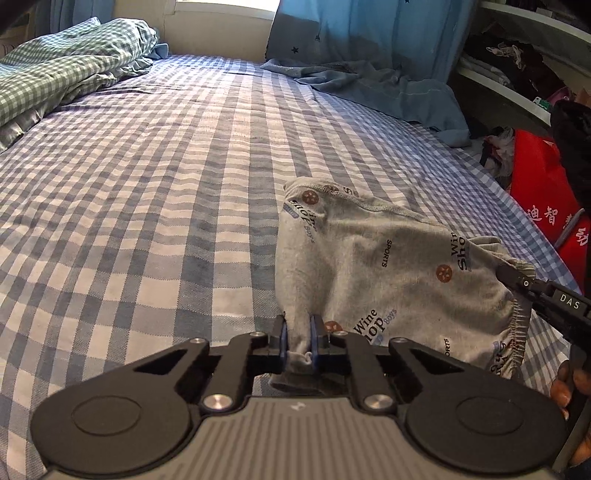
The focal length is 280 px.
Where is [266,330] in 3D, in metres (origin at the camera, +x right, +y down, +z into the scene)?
(-0.024, 0.055, 0.198)

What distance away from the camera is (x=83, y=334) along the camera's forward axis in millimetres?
144

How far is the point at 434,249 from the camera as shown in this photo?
210 millimetres

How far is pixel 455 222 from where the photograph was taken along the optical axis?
42.8 centimetres

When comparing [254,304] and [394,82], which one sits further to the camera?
[394,82]

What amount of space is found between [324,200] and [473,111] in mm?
1551

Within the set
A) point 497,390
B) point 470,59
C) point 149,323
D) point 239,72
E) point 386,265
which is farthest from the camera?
point 470,59

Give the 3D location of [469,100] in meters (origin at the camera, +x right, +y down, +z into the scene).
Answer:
(0.956, -0.875, 1.137)

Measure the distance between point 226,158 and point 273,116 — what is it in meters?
0.235

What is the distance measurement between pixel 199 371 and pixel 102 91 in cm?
74.1

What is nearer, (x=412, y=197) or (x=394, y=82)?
(x=412, y=197)

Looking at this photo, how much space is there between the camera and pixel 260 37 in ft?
3.117

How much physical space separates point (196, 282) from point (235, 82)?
721 millimetres

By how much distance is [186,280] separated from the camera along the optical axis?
206mm

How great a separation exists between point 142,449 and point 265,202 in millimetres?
283

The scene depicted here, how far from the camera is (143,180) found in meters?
0.277

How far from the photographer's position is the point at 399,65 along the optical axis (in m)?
1.107

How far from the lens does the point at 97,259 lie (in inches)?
7.41

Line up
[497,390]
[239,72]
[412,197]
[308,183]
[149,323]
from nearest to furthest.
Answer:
1. [497,390]
2. [149,323]
3. [308,183]
4. [412,197]
5. [239,72]

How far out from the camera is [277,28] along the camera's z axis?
0.900 m

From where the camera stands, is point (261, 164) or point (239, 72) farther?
point (239, 72)

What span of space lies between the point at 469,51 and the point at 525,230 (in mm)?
1068

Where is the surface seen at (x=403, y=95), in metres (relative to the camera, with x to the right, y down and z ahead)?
(0.460, -0.707, 1.001)
